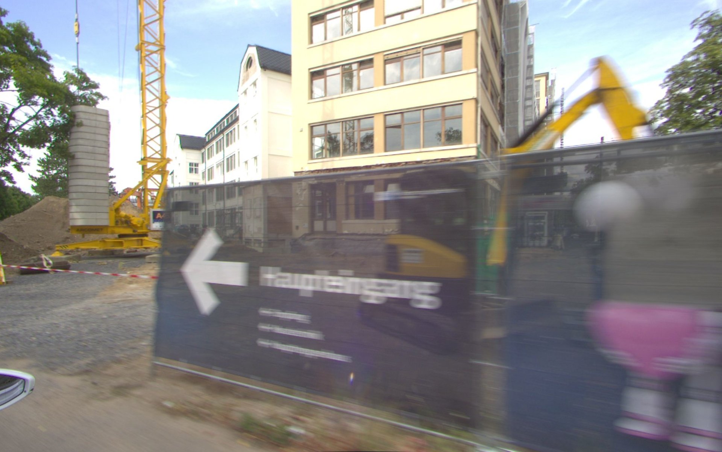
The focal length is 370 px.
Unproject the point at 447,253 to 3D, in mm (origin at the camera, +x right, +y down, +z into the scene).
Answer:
(593, 134, 2541)

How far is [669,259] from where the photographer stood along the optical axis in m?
1.93

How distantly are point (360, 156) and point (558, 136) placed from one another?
20.8 meters

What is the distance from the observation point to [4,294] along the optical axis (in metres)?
8.62

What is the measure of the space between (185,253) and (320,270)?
172 centimetres

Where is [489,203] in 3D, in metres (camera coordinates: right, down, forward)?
(0.83, -0.18, 2.40)

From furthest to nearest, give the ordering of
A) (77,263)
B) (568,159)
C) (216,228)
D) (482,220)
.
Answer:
(77,263) > (216,228) > (482,220) > (568,159)

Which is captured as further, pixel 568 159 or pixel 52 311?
pixel 52 311

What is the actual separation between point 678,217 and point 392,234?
1.66 m

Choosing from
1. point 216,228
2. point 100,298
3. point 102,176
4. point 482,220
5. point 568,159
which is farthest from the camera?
point 102,176

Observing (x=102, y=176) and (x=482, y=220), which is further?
(x=102, y=176)

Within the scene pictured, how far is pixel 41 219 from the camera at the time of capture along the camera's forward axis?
2611 cm

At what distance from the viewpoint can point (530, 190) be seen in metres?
2.31

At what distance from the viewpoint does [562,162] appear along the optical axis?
2.24m

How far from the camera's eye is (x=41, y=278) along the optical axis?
38.1ft

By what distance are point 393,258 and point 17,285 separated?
40.7 feet

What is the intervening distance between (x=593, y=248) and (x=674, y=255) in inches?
14.2

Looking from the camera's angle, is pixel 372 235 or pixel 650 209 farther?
pixel 372 235

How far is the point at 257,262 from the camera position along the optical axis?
10.9ft

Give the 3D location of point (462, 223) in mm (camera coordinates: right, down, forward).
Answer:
(683, -58, 2502)

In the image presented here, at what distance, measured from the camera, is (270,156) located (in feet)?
126

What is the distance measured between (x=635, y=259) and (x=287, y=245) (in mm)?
2453

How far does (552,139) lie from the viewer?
477cm
